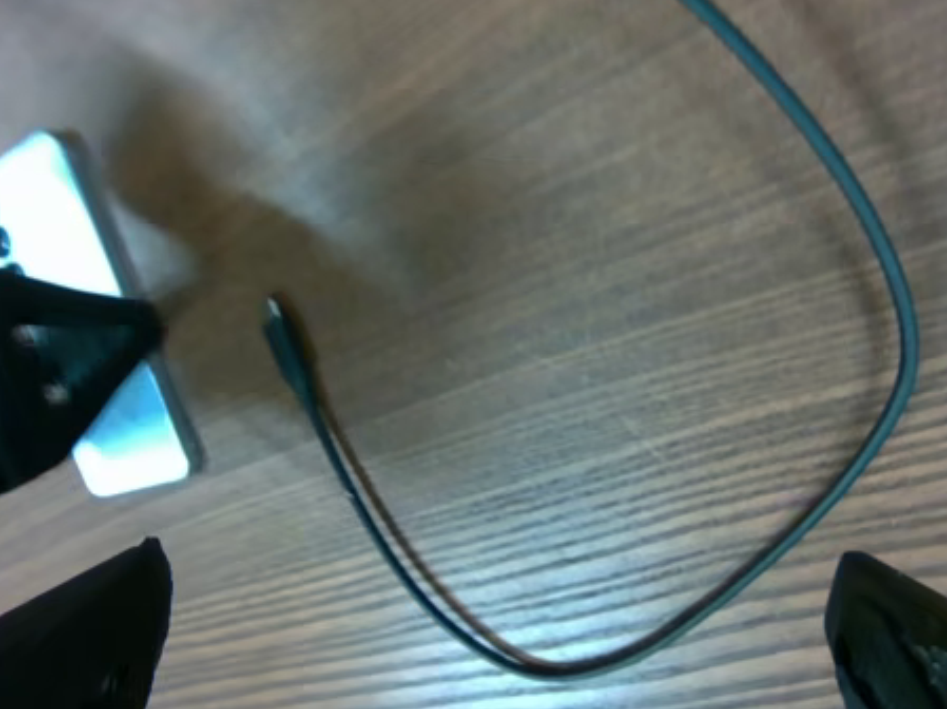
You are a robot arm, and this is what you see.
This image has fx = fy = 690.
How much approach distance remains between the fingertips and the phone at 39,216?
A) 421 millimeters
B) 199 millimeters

B) 199 millimeters

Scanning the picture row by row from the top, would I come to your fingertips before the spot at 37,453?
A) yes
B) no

B) no

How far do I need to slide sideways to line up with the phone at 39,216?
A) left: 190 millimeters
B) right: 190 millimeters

A) left: 190 millimeters

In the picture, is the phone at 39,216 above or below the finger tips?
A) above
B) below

A) above

